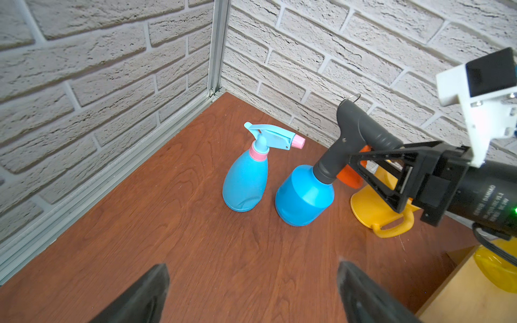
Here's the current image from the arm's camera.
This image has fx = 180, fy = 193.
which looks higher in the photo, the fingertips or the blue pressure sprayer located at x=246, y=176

the blue pressure sprayer located at x=246, y=176

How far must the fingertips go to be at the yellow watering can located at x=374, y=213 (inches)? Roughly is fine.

17

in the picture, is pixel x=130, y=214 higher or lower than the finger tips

higher

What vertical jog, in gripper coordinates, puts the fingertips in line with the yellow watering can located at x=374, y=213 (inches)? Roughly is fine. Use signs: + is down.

8

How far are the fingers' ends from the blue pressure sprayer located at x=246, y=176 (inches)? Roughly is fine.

9

